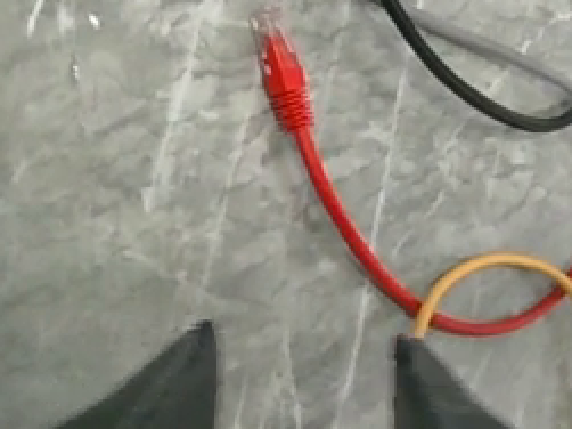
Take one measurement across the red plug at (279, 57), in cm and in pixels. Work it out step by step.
Actual size ≈ 4.5 cm
Edges: (270, 9), (294, 130)
Size in pixels = √((294 - 270)² + (130 - 9)²) = 123 px
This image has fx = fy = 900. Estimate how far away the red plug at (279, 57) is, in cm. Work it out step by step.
Depth = focal length × actual size / size in pixels = 900 × 4.5 / 123 = 32.9 cm
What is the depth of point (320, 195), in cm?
32.7
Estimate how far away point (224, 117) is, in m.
0.305
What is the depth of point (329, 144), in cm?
34.2
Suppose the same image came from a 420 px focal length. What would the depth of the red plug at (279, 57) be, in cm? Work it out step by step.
Depth = focal length × actual size / size in pixels = 420 × 4.5 / 123 = 15.4 cm
